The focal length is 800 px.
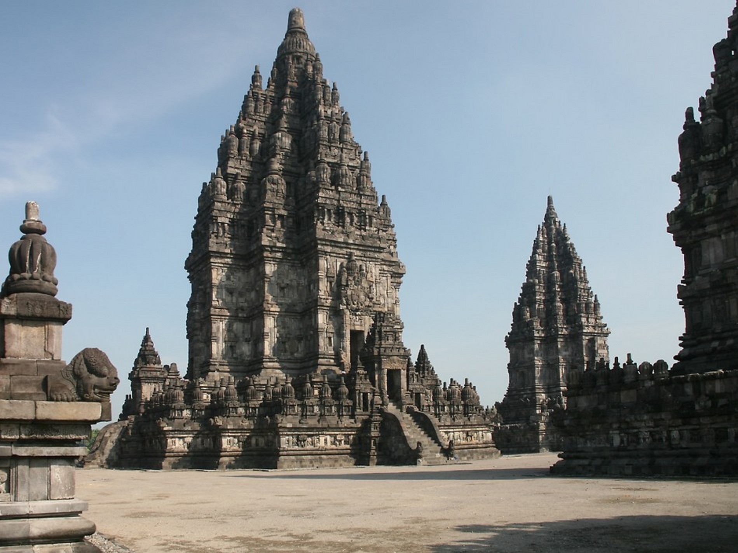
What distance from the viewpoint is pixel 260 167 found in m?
53.6

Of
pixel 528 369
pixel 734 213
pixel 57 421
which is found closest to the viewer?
pixel 57 421

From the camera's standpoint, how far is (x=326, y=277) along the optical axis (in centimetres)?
4831

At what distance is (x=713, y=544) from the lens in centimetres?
962

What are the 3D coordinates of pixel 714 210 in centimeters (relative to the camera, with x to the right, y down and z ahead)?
(1007, -192, 2339)

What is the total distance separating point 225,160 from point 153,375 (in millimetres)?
15932

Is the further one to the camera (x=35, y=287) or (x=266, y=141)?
(x=266, y=141)

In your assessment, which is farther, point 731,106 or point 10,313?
point 731,106

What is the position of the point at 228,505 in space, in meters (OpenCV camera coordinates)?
(-2.98, 4.85, 16.95)

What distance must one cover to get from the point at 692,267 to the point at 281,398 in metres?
21.7

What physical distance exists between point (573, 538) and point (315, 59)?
5133 centimetres

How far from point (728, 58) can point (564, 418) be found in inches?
495

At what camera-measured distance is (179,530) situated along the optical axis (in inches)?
501

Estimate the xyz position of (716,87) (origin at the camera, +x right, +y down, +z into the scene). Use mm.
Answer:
(11004, -5995, 25357)

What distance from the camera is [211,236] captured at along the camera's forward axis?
5000cm

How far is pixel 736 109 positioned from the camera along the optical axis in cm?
2459

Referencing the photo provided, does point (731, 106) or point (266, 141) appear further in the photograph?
point (266, 141)

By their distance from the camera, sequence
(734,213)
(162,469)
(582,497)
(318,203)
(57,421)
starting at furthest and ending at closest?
1. (318,203)
2. (162,469)
3. (734,213)
4. (582,497)
5. (57,421)

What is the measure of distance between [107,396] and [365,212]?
42.1 m

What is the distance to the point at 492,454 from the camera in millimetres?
43780

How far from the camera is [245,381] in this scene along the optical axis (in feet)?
146

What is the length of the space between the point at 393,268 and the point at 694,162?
96.4 feet

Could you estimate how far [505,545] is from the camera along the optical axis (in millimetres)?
10093
